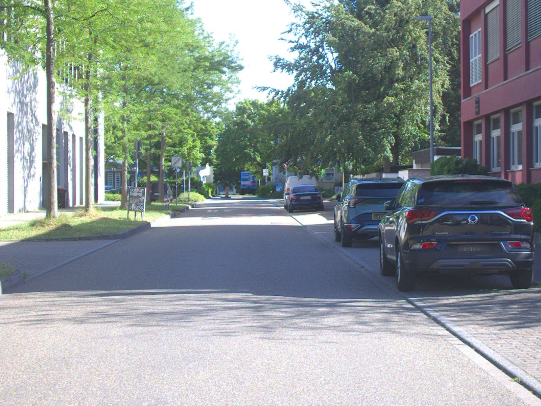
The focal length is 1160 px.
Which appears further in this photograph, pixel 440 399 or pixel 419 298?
pixel 419 298

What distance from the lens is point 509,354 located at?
34.5 ft

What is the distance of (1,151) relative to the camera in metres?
45.7

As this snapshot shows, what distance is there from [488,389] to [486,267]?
267 inches

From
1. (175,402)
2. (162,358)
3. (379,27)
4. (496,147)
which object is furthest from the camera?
(379,27)

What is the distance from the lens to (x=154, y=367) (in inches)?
374

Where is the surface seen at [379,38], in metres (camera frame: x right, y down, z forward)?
(5.19, -7.77, 55.17)

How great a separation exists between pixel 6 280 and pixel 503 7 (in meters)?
25.9

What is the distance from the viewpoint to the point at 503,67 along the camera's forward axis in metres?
38.9

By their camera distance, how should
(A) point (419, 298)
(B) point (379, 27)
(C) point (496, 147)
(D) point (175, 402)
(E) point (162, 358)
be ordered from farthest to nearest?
(B) point (379, 27), (C) point (496, 147), (A) point (419, 298), (E) point (162, 358), (D) point (175, 402)

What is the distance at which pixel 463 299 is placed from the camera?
49.8 ft

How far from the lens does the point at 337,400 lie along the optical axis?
812cm

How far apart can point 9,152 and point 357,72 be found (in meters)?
18.0

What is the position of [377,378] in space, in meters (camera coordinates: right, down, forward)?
(0.85, 1.38, 9.15)

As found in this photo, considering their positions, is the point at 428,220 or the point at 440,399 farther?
the point at 428,220

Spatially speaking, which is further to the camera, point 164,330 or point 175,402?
point 164,330

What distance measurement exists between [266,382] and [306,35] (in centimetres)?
5077

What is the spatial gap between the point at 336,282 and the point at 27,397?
1000 cm

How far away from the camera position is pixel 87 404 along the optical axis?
314 inches

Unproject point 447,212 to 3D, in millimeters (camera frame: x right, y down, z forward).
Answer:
(2361, 127, 15481)

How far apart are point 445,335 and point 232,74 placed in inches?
2530

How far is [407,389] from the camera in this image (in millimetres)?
8731

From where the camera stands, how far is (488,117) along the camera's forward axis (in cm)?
4073
